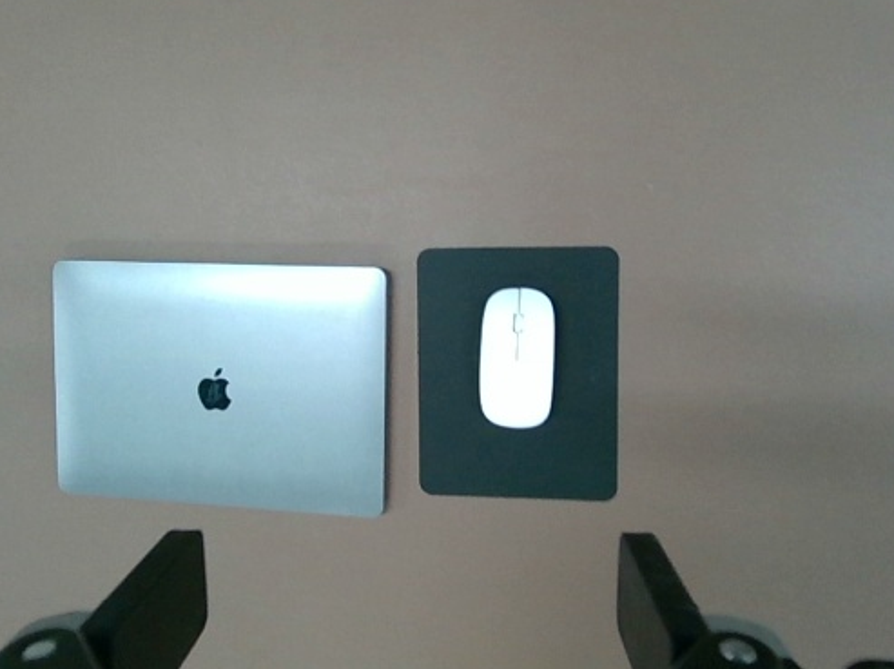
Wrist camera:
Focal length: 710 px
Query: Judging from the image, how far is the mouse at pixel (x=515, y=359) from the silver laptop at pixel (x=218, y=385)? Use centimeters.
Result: 25.7 cm
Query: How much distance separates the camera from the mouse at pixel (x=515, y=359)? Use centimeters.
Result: 57.5 cm
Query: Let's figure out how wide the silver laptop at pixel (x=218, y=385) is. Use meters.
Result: 0.209 m
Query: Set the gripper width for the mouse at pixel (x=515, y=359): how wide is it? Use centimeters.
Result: 6.0 cm
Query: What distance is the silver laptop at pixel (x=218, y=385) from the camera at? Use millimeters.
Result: 607 mm
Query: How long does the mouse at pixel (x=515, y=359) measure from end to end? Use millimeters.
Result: 116 mm
